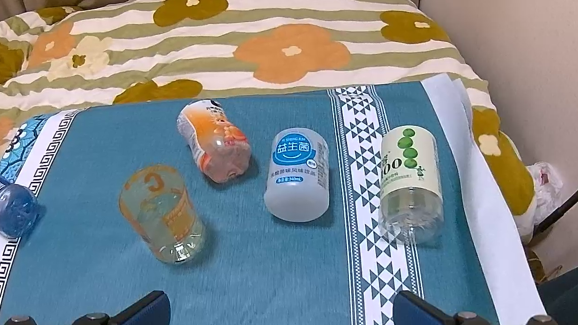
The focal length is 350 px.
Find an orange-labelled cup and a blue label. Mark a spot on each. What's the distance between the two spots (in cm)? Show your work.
Orange-labelled cup: pixel (215, 147), depth ≈ 33.8 cm
Blue label: pixel (297, 180), depth ≈ 30.5 cm
Gap in the image plane ≈ 8.7 cm
Depth gap = 33.8 − 30.5 = 3.3 cm
Total distance = √(gap in the image plane² + depth gap²) = √(8.7² + 3.3²) = 9.3 cm
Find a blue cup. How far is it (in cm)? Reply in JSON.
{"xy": [5, 205], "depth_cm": 31.6}
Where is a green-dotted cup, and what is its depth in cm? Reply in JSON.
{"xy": [409, 184], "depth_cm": 29.5}
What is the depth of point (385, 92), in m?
0.465
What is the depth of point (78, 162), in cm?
41.6
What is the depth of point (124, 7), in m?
1.065
